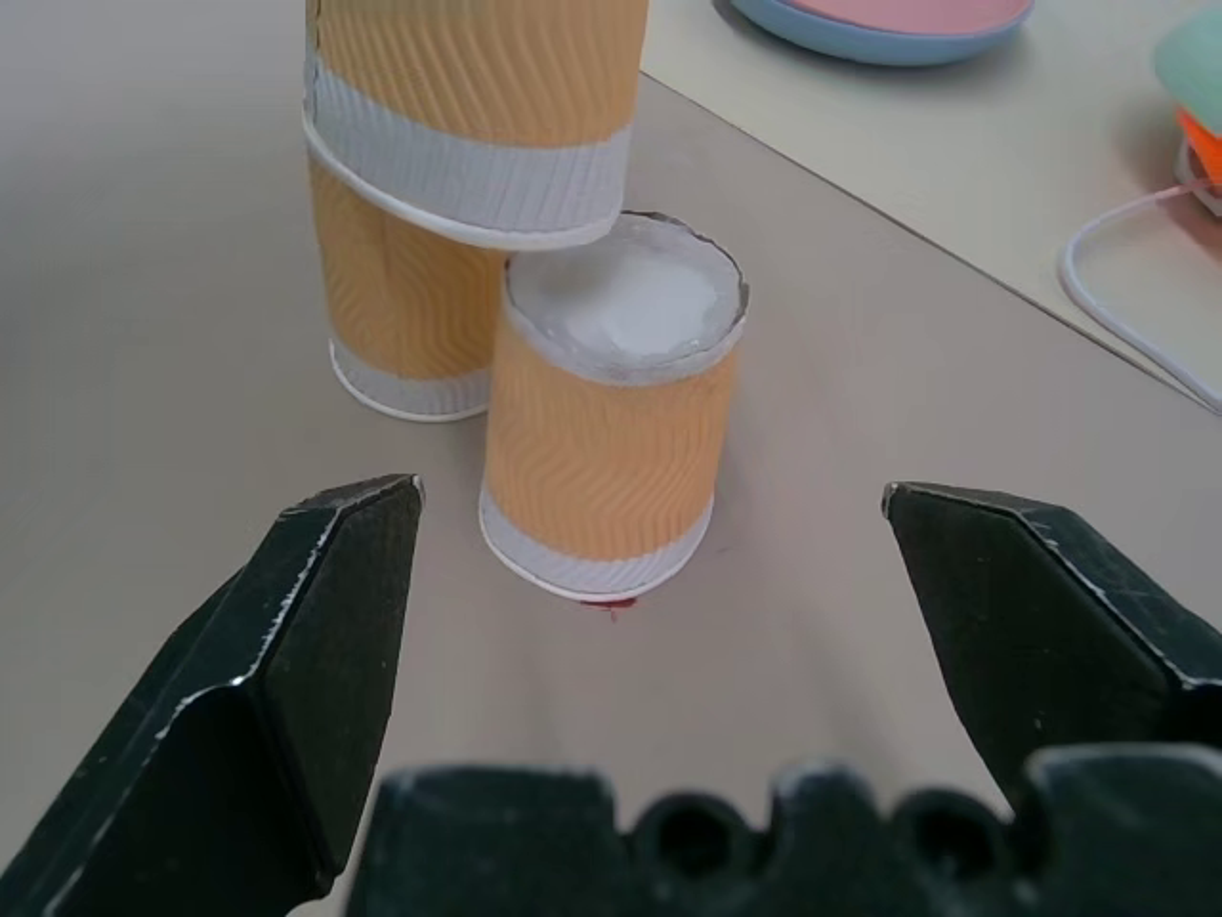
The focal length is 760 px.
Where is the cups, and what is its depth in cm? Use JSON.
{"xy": [606, 430], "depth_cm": 17.4}
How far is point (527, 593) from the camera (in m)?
0.213
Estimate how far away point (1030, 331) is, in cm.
30.5
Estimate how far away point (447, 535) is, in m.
0.223
